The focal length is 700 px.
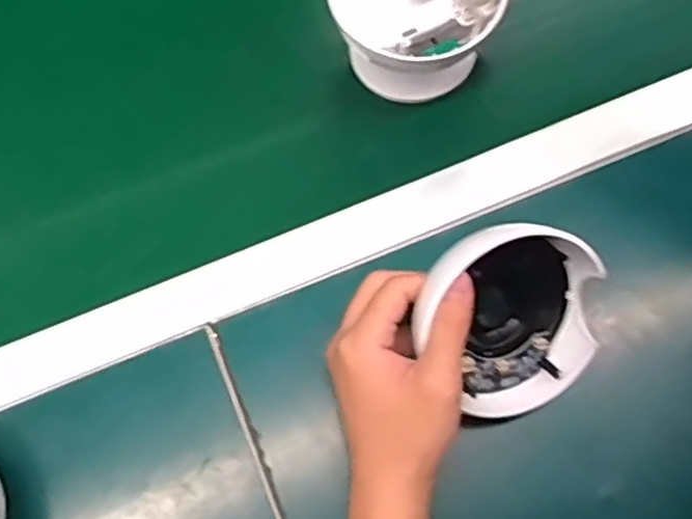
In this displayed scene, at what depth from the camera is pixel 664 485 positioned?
1.409 ft

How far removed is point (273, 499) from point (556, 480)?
172mm

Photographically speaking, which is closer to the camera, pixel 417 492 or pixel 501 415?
pixel 417 492

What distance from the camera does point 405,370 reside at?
0.382 meters

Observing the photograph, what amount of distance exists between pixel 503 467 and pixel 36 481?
11.65 inches

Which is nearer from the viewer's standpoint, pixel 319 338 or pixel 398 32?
pixel 398 32

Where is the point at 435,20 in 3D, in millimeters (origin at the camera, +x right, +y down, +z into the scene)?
(59, -159, 470)

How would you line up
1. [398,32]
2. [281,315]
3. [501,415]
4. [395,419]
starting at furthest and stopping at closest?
1. [281,315]
2. [398,32]
3. [501,415]
4. [395,419]

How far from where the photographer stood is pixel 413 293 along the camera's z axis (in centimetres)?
40.9

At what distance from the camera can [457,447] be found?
43.7cm

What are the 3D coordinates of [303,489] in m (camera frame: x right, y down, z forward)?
(-0.027, 0.145, 0.444)

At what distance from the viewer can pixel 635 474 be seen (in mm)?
431

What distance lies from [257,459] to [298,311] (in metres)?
0.127

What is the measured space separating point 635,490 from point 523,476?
6.5 centimetres

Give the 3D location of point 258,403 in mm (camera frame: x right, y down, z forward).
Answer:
(-64, 106, 513)

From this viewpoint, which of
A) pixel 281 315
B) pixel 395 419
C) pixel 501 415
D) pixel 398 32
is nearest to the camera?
pixel 395 419

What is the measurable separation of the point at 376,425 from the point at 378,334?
4.9cm

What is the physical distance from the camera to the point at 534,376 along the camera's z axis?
1.415 feet

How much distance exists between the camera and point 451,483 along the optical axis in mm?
431

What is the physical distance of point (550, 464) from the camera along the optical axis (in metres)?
0.432

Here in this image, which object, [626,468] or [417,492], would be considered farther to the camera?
[626,468]

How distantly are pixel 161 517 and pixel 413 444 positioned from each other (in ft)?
0.566

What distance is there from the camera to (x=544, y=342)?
43.3 cm
